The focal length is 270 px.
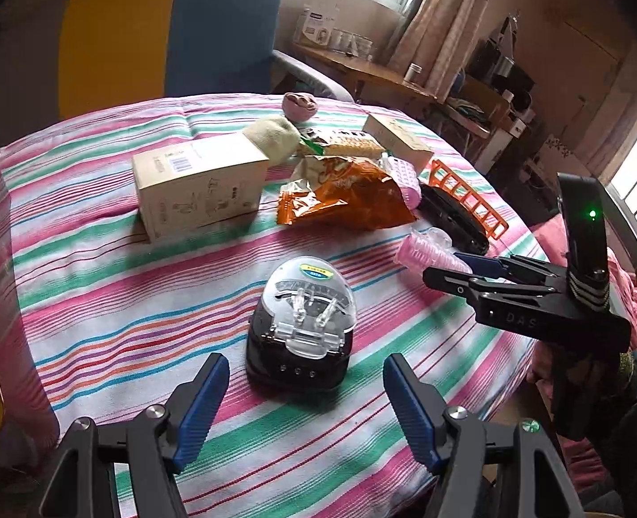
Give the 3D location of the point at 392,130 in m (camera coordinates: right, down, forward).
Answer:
(0.102, -0.177, 0.336)

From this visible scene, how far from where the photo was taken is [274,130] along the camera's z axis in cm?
25.2

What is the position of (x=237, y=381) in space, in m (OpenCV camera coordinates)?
(-0.044, 0.067, 0.134)

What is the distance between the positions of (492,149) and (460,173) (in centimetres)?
182.2

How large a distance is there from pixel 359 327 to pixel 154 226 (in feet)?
0.524

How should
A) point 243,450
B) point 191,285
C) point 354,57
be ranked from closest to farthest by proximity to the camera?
1. point 243,450
2. point 191,285
3. point 354,57

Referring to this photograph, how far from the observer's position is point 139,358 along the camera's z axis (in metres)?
0.122

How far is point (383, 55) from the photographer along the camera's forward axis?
1.208 metres

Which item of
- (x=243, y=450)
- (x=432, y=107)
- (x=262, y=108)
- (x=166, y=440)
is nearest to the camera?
(x=166, y=440)

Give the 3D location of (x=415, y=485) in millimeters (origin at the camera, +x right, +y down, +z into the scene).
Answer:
(65, 141, 121)

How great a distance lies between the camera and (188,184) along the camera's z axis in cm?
16.2

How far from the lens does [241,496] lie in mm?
93

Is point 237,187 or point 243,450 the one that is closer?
point 243,450

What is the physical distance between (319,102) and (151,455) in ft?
1.755

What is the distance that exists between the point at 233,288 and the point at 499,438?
165 millimetres

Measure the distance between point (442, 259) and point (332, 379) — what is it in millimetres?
136

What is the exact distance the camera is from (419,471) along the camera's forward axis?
0.417 ft

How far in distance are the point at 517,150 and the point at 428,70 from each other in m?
1.311

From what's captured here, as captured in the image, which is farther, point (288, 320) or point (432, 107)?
point (432, 107)

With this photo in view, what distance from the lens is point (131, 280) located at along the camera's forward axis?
150 millimetres

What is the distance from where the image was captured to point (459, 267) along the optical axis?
21.1 cm

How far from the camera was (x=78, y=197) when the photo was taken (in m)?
0.176

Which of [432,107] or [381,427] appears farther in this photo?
[432,107]
